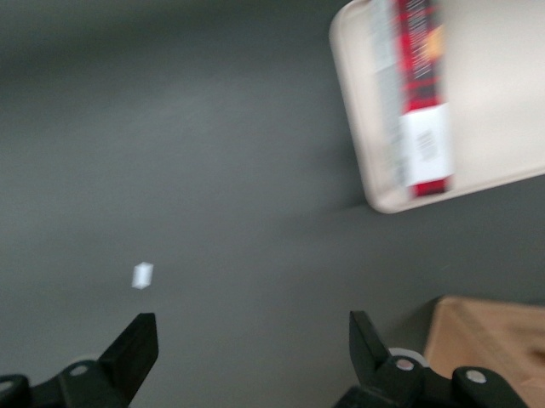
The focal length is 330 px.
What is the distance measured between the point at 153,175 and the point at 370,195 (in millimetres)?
297

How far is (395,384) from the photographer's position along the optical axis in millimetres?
93

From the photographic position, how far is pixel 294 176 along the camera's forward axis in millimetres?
446

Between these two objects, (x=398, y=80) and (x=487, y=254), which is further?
(x=487, y=254)

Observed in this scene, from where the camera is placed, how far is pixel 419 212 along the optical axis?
0.452m

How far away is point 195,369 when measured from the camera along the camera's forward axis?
1.757 feet

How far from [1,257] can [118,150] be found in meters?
0.255

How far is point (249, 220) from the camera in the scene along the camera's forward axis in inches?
18.31

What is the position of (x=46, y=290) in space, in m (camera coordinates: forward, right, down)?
(0.506, -0.352, 0.126)

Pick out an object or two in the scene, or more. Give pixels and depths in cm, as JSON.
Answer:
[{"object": "tray", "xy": [362, 128], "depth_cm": 42.2}, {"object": "box", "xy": [424, 94], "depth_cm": 32.1}, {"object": "small white scrap", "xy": [141, 274], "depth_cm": 49.4}]

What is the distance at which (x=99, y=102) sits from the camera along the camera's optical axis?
42.9 centimetres

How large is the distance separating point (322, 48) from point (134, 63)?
0.236 meters

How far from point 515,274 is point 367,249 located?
217mm

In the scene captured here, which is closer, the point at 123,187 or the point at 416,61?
the point at 416,61

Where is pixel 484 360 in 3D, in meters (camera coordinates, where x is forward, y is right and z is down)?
(0.364, 0.233, 0.170)

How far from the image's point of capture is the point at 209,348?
1.720ft

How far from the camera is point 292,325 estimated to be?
0.507 m

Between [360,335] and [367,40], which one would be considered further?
[367,40]
